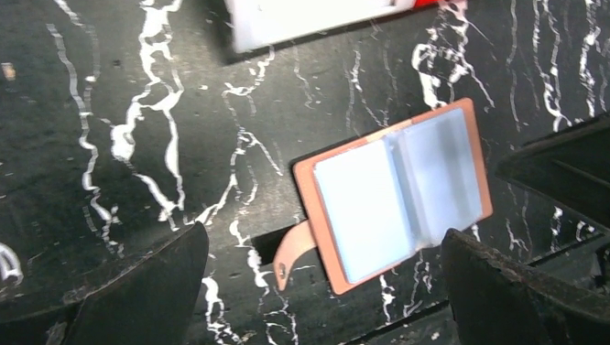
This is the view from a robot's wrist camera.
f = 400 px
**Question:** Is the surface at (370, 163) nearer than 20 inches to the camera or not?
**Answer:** Yes

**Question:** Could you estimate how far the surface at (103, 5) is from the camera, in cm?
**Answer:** Roughly 22.5 centimetres.

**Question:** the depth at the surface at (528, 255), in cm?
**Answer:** Depth: 36.7 centimetres.

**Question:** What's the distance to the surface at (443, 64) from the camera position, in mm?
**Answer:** Looks like 307 millimetres.

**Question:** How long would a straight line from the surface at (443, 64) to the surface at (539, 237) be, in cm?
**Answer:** Around 20.0 centimetres, point to point.

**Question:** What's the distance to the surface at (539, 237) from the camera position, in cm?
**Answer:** That's 36.9 centimetres.

